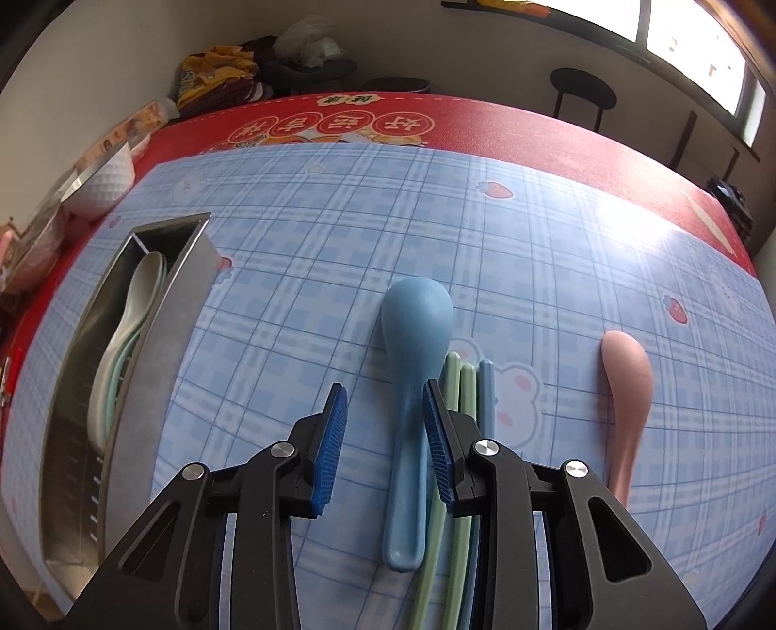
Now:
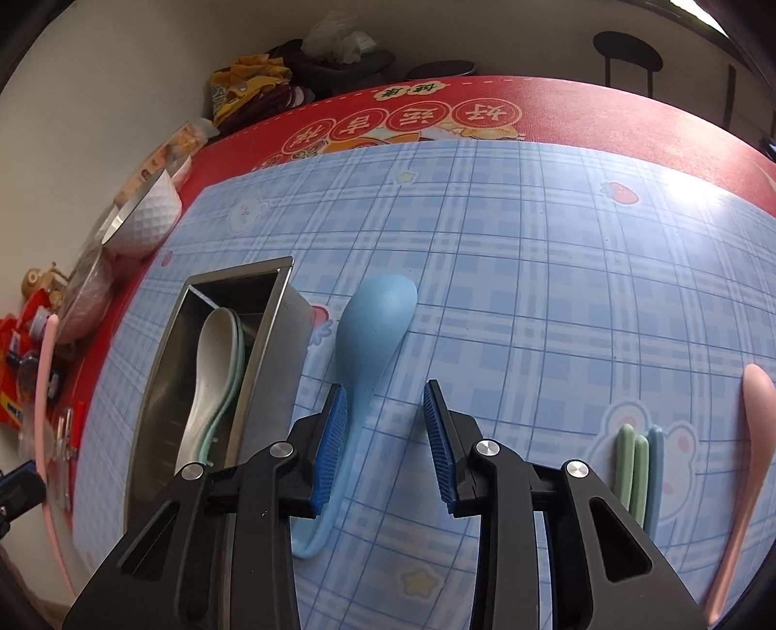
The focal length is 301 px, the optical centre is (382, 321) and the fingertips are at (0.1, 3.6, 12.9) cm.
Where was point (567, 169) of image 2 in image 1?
[451, 170]
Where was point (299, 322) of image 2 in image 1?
[208, 263]
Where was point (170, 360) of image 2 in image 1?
[105, 296]
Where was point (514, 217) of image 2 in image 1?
[389, 201]
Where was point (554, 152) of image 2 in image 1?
[445, 157]
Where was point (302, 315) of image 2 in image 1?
[212, 260]
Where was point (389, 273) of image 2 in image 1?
[283, 236]
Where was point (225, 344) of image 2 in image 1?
[151, 279]
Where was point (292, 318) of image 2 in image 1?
[203, 258]
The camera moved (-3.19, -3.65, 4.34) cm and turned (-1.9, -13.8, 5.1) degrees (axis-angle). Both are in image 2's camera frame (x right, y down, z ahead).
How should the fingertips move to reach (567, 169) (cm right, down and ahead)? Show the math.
In image 1: (451, 170)
Lens distortion: too large to triangulate
Estimated depth ≈ 16.5 cm
Right of the camera ≈ 13.3 cm
Down from the camera ≈ -11.0 cm
Offset = (right, down, depth) - fingertips = (13.3, -11.0, 16.5) - (0.1, 3.6, 12.9) = (13.2, -14.6, 3.6) cm
Would closing now pinch that exact spot? no
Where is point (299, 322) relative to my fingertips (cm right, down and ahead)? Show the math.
In image 1: (208, 263)
Lens distortion: too large to triangulate
Estimated depth ≈ 15.0 cm
Right of the camera ≈ -4.3 cm
Down from the camera ≈ 0.0 cm
Offset = (right, down, depth) - fingertips = (-4.3, 0.0, 15.0) - (0.1, 3.6, 12.9) = (-4.4, -3.6, 2.1) cm
Would closing now pinch that exact spot? no
